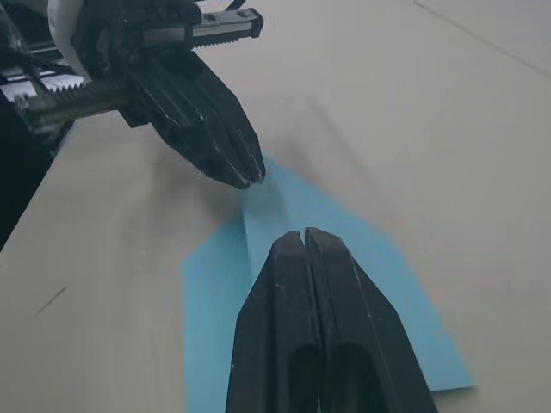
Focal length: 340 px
I'd like the distance from the camera to point (108,317). [centimetres] Spell it out.
Fifteen centimetres.
Roughly how far is point (140,155) from point (455,339) in the actual scene, in centimetres? Spell it out.
Twenty-one centimetres.
Identify the one closer to the camera: point (142,157) or point (320,271).
Point (320,271).
checking depth order, point (36,311) or point (455,339) nearer the camera?
Point (455,339).
What distance is point (67,18) from the camera at, in centimetres? Spell it out.
Fourteen centimetres.
From the camera, how far is point (140,155), in centimetres? Spell it out.
Twenty-three centimetres.
what's the real distance point (320,271) to point (36,311)
[centimetres] Spell it out.
Fifteen centimetres.
